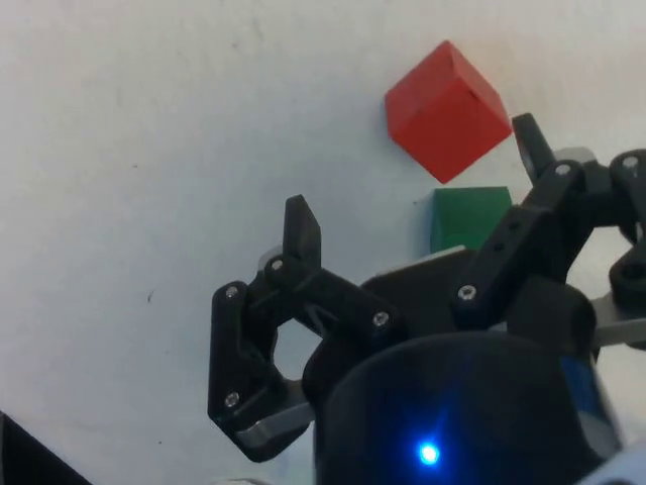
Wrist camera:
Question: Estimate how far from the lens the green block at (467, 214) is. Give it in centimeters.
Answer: ~39.8cm

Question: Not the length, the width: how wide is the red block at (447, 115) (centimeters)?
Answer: ~6.2cm

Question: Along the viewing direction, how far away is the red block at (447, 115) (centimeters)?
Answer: ~32.8cm

